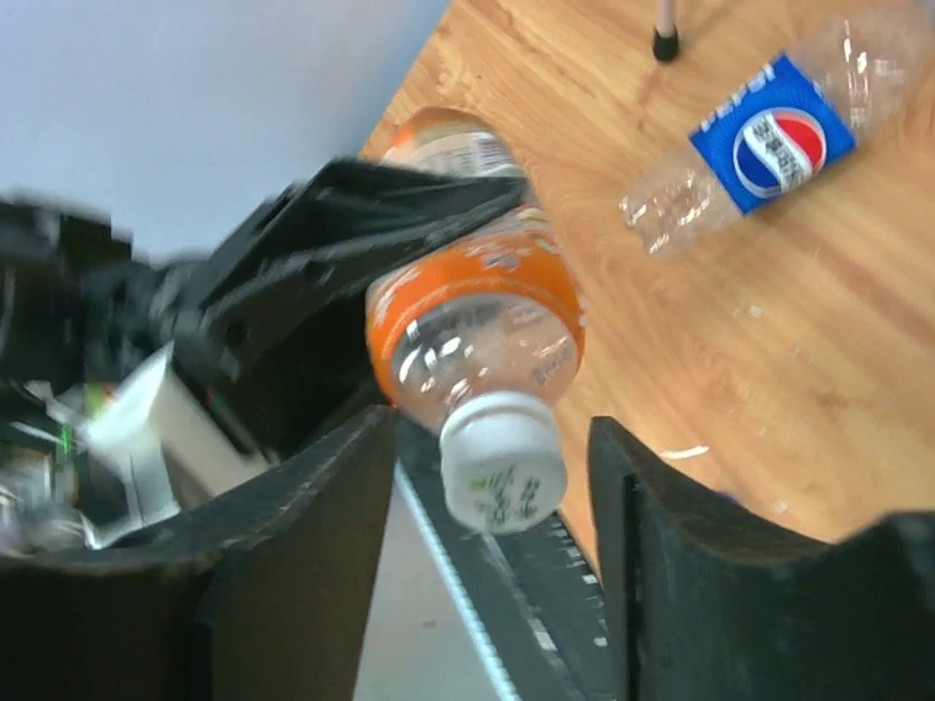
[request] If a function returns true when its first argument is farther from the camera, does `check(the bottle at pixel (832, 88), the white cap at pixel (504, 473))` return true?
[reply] yes
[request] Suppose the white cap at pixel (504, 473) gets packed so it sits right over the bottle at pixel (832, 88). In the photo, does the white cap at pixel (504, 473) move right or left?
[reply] right
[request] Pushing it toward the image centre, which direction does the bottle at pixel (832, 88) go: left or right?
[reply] left
